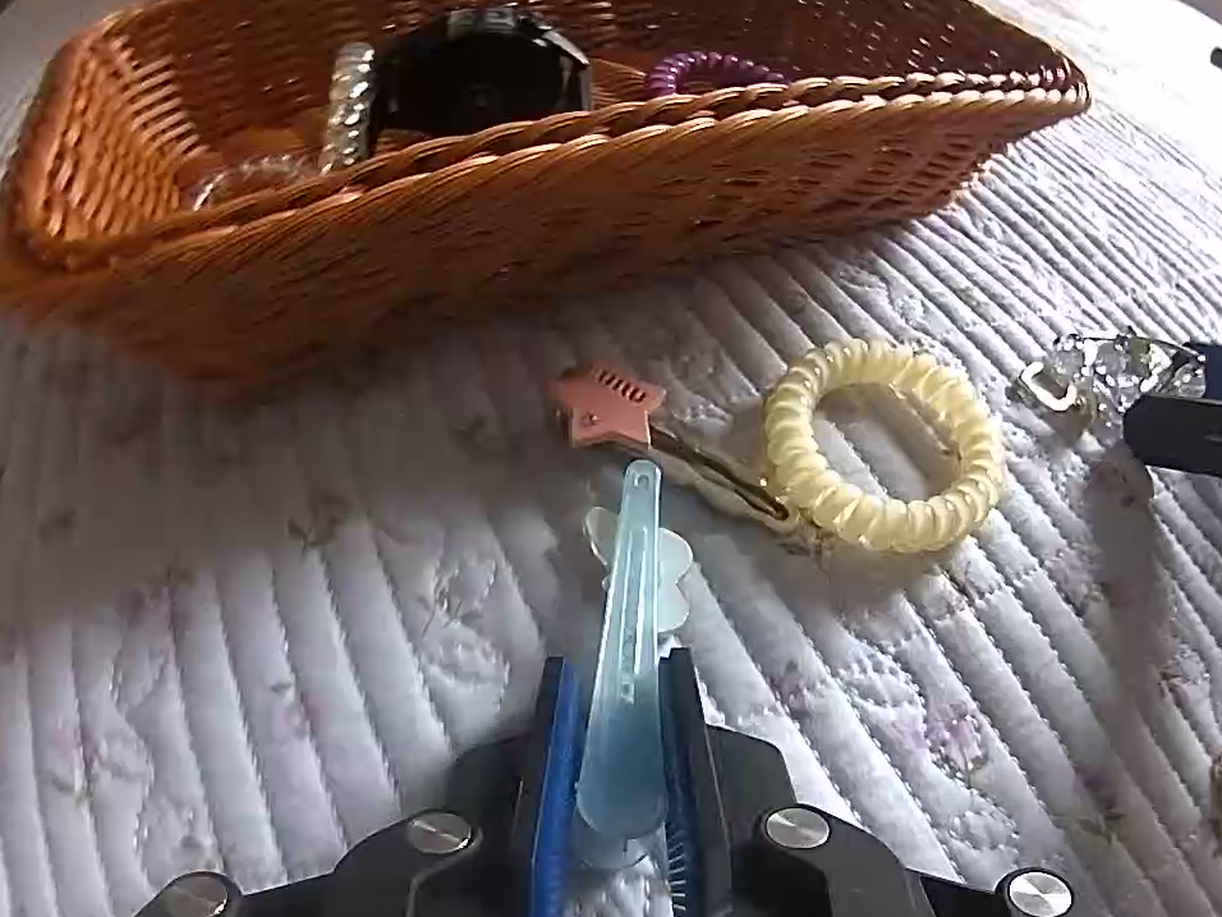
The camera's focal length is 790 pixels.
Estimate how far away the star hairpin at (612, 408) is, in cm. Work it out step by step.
Real span ~ 2.0 cm
Edges: (554, 404), (653, 411)
Span in the image = sqrt((653 - 554)**2 + (411 - 404)**2) = 99 px
Depth = focal length * real span / span in the image = 790 * 2.0 / 99 = 16.0 cm
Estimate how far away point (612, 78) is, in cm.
24.0
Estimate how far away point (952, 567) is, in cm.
14.6
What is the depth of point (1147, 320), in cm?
21.1
